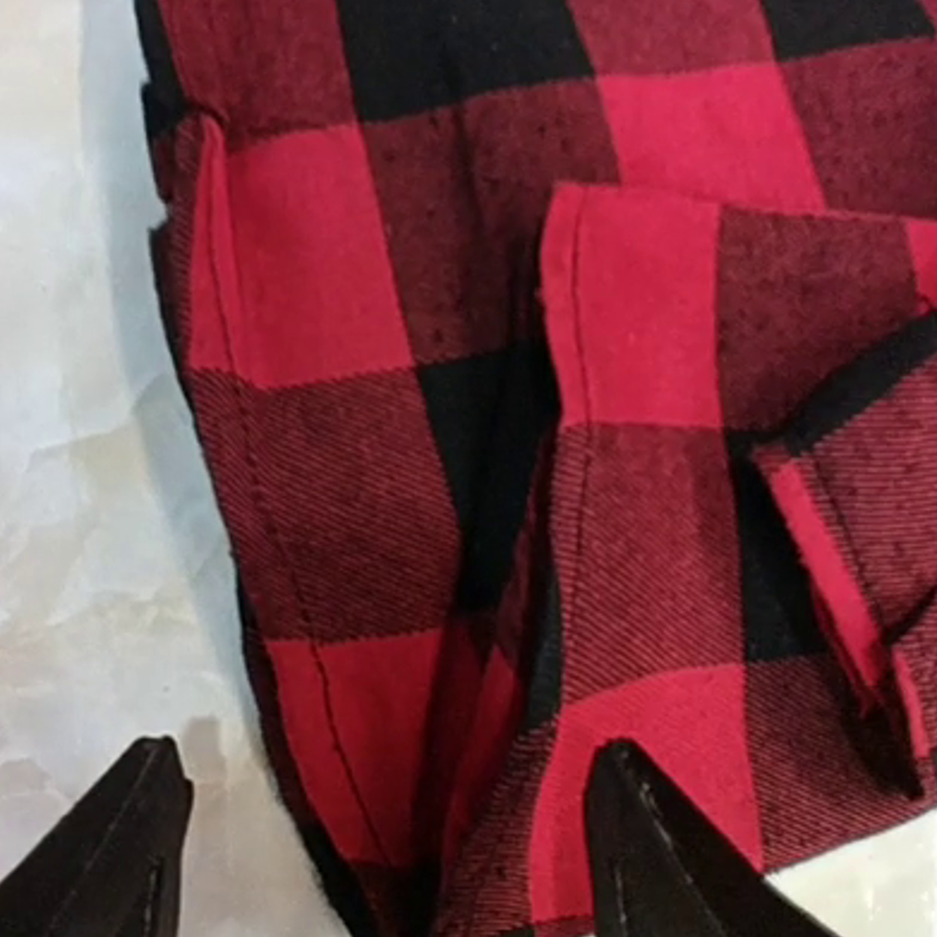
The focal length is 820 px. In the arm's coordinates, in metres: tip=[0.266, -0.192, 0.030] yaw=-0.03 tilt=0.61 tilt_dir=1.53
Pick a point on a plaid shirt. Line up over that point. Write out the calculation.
Plaid shirt: at (657, 171)
Spot straight below the gripper: (385, 734)
Error right in the image ≈ 0.044 m
Error up in the image ≈ 0.088 m
Image right, in the arm's axes = (cos(yaw), sin(yaw)) = (cos(-0.03), sin(-0.03)) = (1.000, -0.030)
Image up, in the arm's axes = (-sin(yaw), cos(yaw)) = (0.030, 1.000)
Move = error right * image right + error up * image up = 0.044 * (1.000, -0.030) + 0.088 * (0.030, 1.000) = (0.047, 0.087) m
Target = tip + move = (0.266, -0.192) + (0.047, 0.087) = (0.313, -0.105) m
Length of the move = sqrt(0.047^2 + 0.087^2) = 0.099 m
Lined up before moving (within 0.02 m)? 0.099 >= 0.02, so no
